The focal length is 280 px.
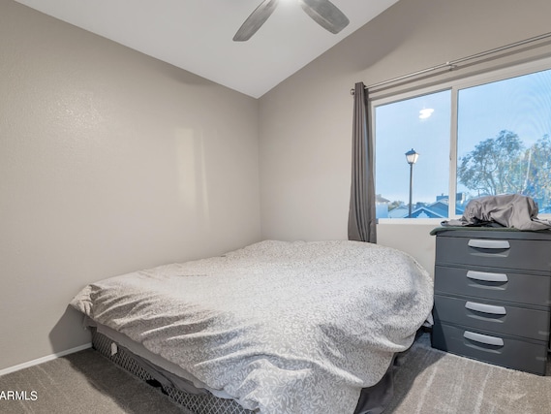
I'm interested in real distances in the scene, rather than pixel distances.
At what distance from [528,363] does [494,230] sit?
0.80 m

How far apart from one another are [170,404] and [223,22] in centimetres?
268

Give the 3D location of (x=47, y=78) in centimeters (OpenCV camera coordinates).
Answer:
(-159, -90, 198)

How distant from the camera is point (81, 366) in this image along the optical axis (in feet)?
6.22

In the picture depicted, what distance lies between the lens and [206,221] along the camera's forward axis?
2955 millimetres

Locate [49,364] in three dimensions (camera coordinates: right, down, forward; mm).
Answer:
(-1536, 1069, 1933)

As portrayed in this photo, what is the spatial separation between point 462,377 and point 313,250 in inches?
52.9

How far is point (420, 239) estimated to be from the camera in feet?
7.96

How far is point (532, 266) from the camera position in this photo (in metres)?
1.65

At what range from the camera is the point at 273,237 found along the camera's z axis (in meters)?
3.48

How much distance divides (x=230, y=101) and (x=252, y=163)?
75cm

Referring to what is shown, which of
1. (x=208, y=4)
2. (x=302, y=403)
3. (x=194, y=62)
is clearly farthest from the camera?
(x=194, y=62)

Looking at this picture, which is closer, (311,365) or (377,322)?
(311,365)

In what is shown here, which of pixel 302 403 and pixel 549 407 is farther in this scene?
pixel 549 407

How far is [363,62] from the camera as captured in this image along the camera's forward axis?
2717 mm

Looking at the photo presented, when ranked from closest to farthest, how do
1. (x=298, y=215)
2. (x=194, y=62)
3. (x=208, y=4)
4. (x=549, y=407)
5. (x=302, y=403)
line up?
(x=302, y=403) → (x=549, y=407) → (x=208, y=4) → (x=194, y=62) → (x=298, y=215)

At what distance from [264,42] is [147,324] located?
250 centimetres

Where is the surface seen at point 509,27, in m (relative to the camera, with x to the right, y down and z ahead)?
(1.70, -1.30, 2.01)

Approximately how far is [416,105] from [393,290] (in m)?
1.81

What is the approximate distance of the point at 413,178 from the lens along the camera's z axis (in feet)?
8.63

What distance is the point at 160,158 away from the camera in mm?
2570

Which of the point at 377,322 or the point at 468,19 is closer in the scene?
the point at 377,322

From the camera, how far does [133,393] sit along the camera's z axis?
1.61 metres
